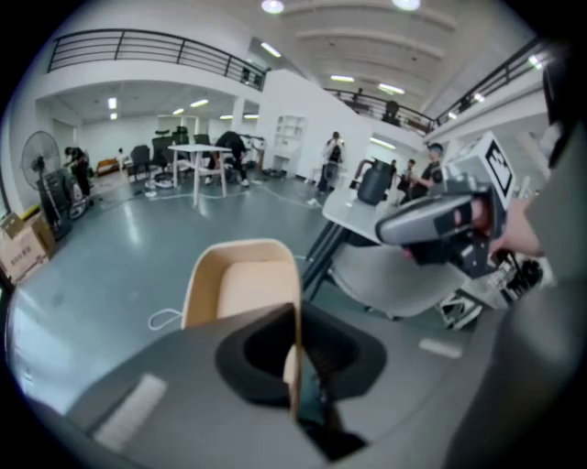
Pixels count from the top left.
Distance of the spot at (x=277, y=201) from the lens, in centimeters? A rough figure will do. 221 cm
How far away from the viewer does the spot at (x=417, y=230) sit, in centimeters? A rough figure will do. 14 cm
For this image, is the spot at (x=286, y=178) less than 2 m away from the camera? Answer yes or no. no
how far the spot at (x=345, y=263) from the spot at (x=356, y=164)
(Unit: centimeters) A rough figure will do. 398 cm
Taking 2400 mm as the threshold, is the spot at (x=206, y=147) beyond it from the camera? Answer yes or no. no
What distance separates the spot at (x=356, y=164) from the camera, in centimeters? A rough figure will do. 343 cm
